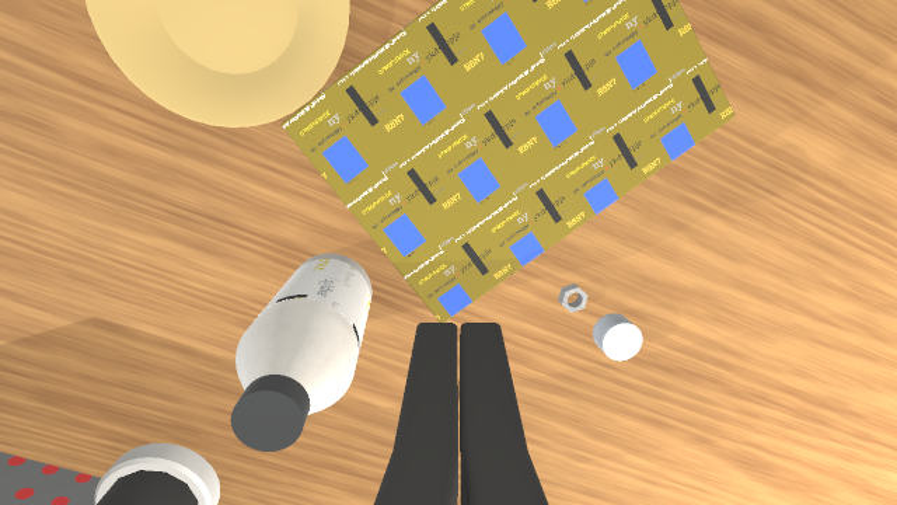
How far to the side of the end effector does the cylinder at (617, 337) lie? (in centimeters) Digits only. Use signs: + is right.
13.1
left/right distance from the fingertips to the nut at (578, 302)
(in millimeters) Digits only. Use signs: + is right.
102
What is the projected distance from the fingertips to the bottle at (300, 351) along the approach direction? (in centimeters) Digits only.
7.7
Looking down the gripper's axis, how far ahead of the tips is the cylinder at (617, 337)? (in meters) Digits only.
0.186
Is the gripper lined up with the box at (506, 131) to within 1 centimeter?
No
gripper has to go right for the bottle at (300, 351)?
No
